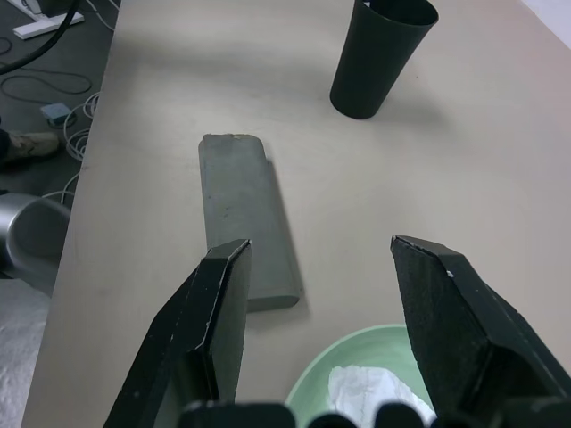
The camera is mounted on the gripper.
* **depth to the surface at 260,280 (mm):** 186
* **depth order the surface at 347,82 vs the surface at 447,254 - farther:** surface at 347,82
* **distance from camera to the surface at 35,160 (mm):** 940
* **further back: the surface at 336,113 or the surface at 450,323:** surface at 336,113
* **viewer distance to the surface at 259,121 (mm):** 287
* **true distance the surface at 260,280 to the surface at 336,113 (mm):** 189
